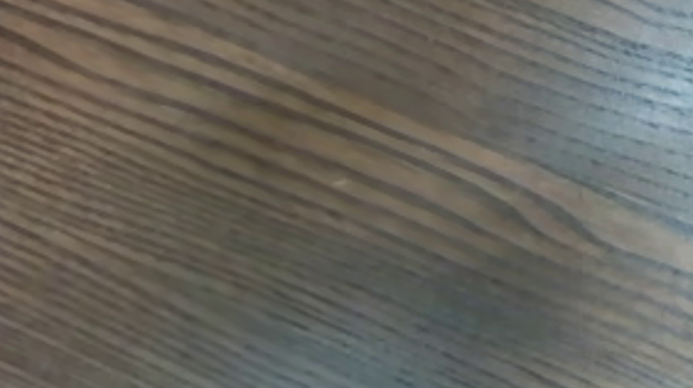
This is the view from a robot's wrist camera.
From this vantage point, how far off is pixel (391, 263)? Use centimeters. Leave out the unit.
22.9
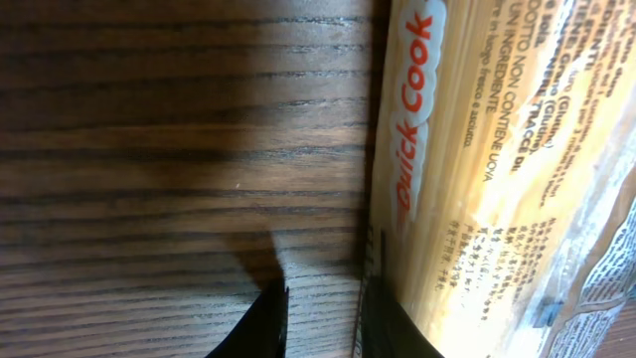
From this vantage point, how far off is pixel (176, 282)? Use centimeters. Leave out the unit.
8.5
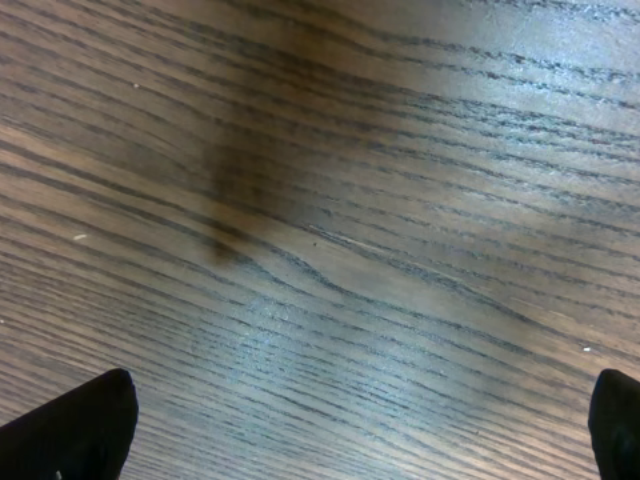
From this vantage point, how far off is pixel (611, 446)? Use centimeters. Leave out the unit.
7.6
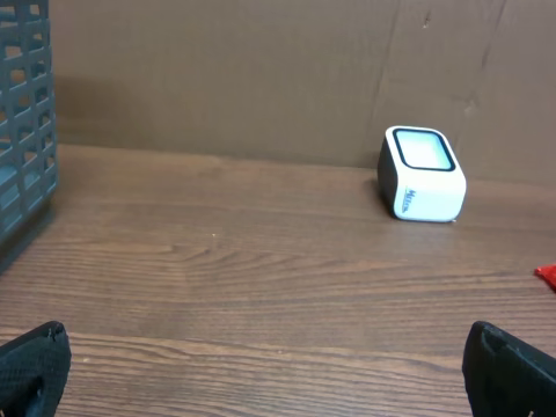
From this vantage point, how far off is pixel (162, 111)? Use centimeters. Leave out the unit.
58.7
